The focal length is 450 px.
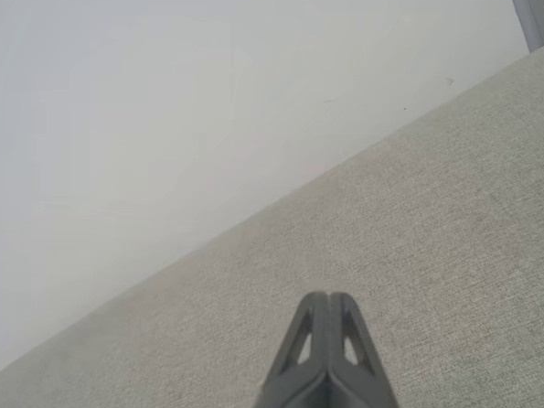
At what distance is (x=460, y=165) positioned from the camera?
0.300m

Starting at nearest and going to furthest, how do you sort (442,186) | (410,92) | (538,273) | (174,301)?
(538,273) → (442,186) → (174,301) → (410,92)

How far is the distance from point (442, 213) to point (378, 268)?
0.053 metres

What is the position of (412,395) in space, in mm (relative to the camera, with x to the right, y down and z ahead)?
(63, 86, 192)

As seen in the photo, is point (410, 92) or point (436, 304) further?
point (410, 92)

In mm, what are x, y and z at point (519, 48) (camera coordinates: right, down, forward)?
(302, -190, 530)

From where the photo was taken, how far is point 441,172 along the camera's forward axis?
12.06 inches

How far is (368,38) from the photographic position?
534mm

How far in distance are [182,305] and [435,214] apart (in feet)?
0.739

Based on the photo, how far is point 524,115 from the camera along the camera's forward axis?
0.301 metres

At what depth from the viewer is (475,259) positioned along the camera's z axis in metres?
0.227

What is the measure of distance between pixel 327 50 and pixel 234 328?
0.363 metres

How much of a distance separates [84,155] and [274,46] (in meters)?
0.268

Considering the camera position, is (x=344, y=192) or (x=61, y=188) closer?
(x=344, y=192)

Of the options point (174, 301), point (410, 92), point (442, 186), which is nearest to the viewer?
point (442, 186)

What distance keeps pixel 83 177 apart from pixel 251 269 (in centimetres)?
33.6

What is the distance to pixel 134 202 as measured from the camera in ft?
2.018

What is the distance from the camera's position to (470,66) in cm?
54.3

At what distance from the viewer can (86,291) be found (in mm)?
663

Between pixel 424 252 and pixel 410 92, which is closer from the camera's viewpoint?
pixel 424 252

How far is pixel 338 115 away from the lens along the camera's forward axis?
1.878ft

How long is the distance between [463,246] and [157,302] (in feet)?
0.952

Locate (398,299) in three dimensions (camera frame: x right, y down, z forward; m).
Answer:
(0.068, 0.052, 0.238)
